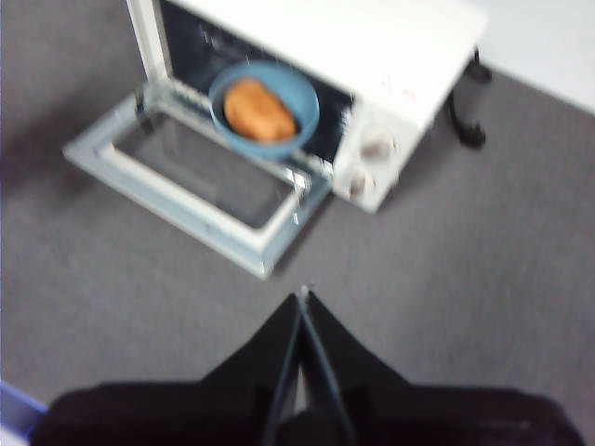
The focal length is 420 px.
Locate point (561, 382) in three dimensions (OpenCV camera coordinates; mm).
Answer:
(307, 193, 502)

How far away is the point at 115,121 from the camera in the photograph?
0.543 metres

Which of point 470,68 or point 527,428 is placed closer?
point 527,428

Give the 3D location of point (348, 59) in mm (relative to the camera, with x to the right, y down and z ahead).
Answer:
(42, -159, 411)

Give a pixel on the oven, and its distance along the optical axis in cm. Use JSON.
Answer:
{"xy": [372, 47], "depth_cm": 42.4}

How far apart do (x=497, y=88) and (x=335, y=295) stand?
483 mm

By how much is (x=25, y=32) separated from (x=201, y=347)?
0.559 meters

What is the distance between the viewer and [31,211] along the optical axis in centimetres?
51.2

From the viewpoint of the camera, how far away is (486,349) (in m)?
0.509

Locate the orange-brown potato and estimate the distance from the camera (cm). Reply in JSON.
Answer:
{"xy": [258, 111], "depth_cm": 45.0}

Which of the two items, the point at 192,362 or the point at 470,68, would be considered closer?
the point at 192,362

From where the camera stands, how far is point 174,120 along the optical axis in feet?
1.985

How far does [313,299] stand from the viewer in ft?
0.413

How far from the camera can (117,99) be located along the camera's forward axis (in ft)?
1.990

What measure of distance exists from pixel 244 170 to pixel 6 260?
0.301 meters

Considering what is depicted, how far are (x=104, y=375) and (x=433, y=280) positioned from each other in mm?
398

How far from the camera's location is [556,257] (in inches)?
22.90

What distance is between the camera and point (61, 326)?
1.496 ft

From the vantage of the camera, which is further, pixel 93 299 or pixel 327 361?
pixel 93 299
